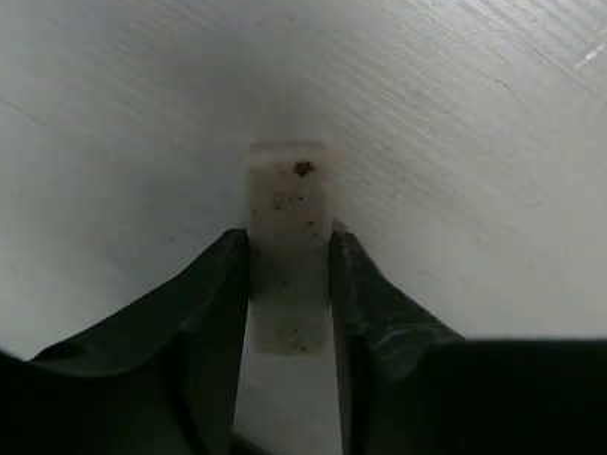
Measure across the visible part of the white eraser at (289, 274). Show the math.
Real size ≈ 5.5 cm
Endpoints: (289, 142), (289, 353)
Size in the image = 353 - 142 = 211 px
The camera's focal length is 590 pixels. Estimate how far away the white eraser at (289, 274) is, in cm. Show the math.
Distance from the camera = focal length · real size / size in the image = 590 · 5.5 / 211 = 15.4 cm
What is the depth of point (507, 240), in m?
0.15
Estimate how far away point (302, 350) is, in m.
0.15
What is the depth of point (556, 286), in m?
0.15
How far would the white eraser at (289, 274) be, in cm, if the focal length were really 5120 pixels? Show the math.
Distance from the camera = focal length · real size / size in the image = 5120 · 5.5 / 211 = 133.5 cm
